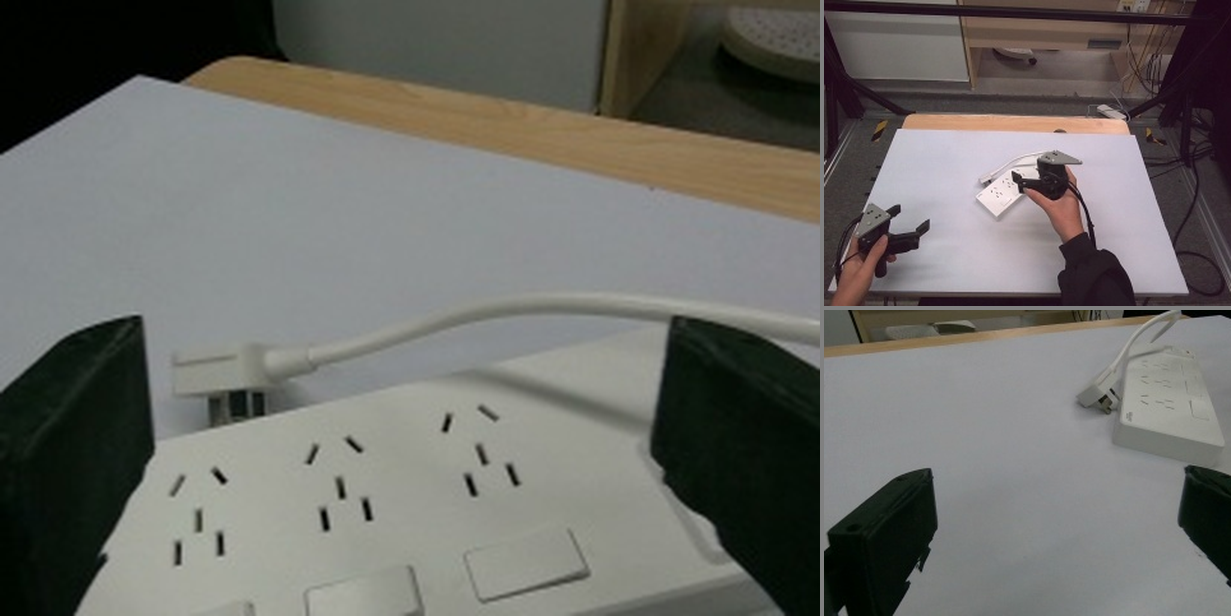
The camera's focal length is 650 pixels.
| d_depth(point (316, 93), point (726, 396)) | 39.8 cm |
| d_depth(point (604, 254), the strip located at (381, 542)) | 11.7 cm |
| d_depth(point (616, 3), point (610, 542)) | 109.4 cm |
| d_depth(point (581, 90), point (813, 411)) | 132.2 cm |
